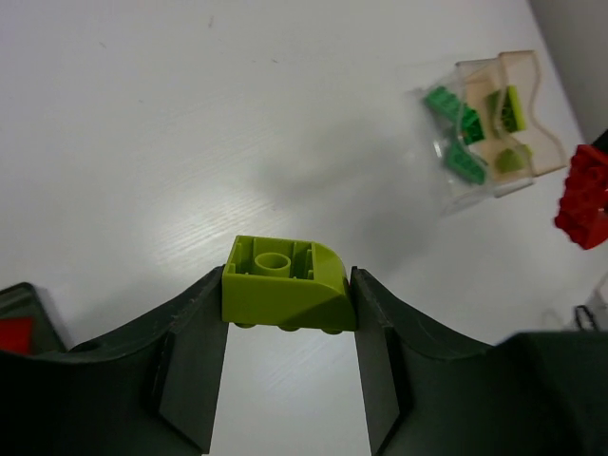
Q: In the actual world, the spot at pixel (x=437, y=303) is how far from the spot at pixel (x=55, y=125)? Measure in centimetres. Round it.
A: Roughly 42 centimetres.
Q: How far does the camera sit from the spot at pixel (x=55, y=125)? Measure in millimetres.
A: Roughly 286 millimetres.
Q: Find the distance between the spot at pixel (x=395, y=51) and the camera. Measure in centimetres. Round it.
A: Roughly 46 centimetres.
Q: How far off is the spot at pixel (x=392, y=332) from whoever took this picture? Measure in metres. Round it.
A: Roughly 0.08 metres.
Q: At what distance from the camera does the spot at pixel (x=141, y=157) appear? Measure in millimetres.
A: Roughly 312 millimetres.
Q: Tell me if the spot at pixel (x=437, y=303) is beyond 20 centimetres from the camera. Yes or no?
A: Yes.
